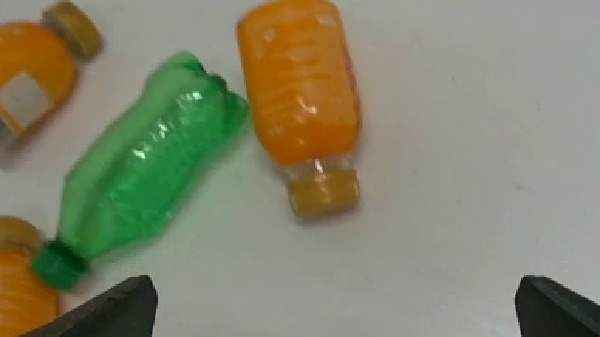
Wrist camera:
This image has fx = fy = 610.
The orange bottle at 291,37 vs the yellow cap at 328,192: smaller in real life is the yellow cap.
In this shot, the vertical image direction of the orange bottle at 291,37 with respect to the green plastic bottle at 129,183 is up.
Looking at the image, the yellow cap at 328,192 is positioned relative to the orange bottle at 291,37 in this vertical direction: down.
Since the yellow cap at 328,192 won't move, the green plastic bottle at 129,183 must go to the right in the image to meet it.
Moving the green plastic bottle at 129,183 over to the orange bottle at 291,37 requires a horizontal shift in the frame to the right.
